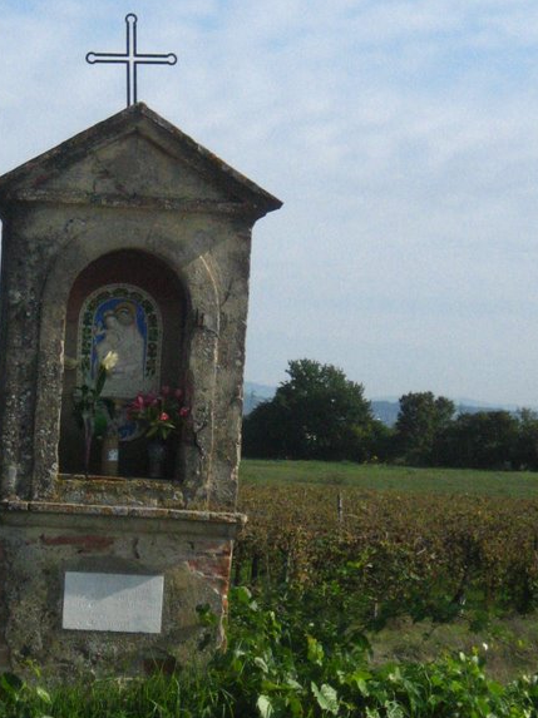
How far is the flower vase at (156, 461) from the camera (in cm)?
769.1
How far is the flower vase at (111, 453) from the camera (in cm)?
766.4
